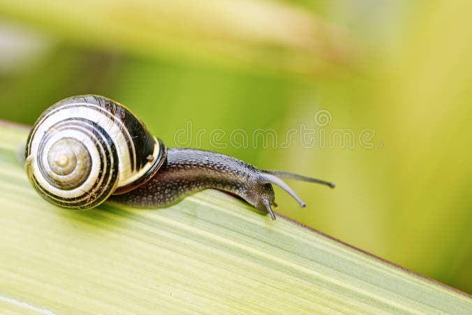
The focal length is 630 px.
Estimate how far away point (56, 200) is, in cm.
9.0
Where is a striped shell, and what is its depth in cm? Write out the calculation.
Location: (89, 152)
Edge pixels: (25, 158), (163, 145)
Size in the image = √((163 − 25)² + (158 − 145)²) = 139 px
Physical size ≈ 2.1 cm
Distance from the camera = focal length × physical size / size in the image = 630 × 2.1 / 139 = 9.5 cm
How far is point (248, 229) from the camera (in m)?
0.087
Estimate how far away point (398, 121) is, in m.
0.115
